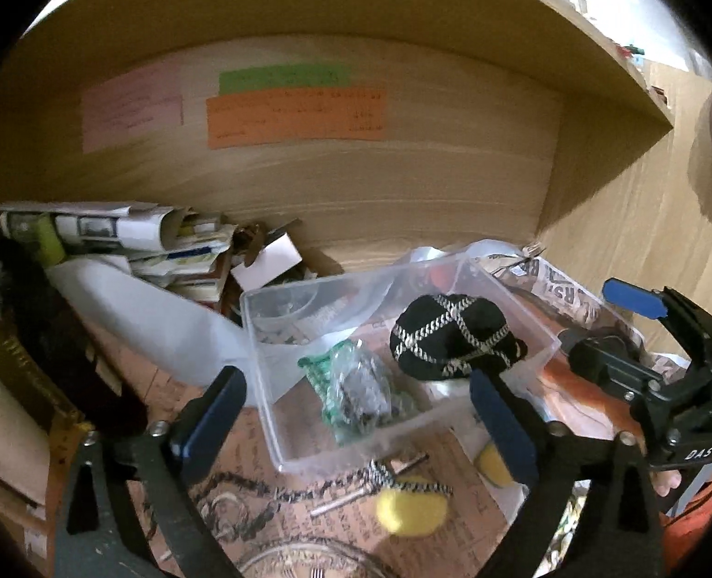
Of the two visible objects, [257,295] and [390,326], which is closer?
[257,295]

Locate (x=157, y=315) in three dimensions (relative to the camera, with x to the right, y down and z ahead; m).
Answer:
(-0.168, 0.022, 0.199)

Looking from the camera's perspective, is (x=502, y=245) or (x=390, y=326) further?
(x=502, y=245)

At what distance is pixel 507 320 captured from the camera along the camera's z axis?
27.2 centimetres

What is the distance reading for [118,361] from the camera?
0.177m

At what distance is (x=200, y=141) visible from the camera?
0.253 m

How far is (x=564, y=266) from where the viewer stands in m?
0.399

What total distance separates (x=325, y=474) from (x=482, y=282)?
0.828ft

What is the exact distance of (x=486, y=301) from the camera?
250mm

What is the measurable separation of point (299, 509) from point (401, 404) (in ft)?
0.376

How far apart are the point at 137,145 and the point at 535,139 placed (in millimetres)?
554

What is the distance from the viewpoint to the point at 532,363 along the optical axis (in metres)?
0.200

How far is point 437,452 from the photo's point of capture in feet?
0.670

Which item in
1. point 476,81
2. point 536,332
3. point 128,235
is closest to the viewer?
point 128,235

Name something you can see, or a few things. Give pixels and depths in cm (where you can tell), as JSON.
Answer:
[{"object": "green crinkled packet", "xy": [354, 389], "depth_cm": 18.8}, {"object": "soft black cap", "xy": [454, 338], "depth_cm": 23.8}, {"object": "clear plastic bin", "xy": [285, 407]}]

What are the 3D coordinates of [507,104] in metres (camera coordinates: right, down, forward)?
(0.216, -0.265, 0.304)

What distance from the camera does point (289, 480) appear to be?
0.596ft

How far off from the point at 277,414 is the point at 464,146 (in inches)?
15.39
